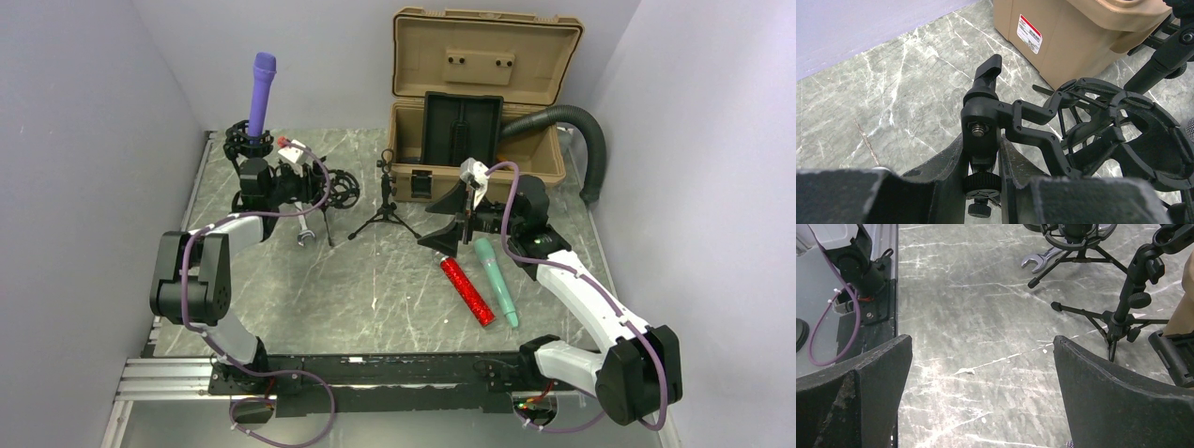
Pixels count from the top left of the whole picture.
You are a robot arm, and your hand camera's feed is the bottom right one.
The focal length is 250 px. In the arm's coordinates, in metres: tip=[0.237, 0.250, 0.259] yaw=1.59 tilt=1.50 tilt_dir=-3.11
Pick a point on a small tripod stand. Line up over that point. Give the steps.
Small tripod stand: at (1139, 288)
Where the gripper would land: (1021, 427)
Error right in the picture ≈ 0.144 m
Error up in the picture ≈ 0.097 m
Picture right, in the arm's axes = (cos(yaw), sin(yaw)) = (cos(1.59), sin(1.59)) = (-0.019, 1.000)
Picture up, in the arm's axes = (-sin(yaw), cos(yaw)) = (-1.000, -0.019)
Move = error right * picture right + error up * picture up = 0.144 * (-0.019, 1.000) + 0.097 * (-1.000, -0.019) = (-0.100, 0.142) m
Target = tip + move = (0.237, 0.250) + (-0.100, 0.142) = (0.137, 0.392) m
Distance to move = sqrt((-0.100)^2 + 0.142^2) = 0.174 m
Already lined up (within 0.02 m)? 0.174 >= 0.02, so no
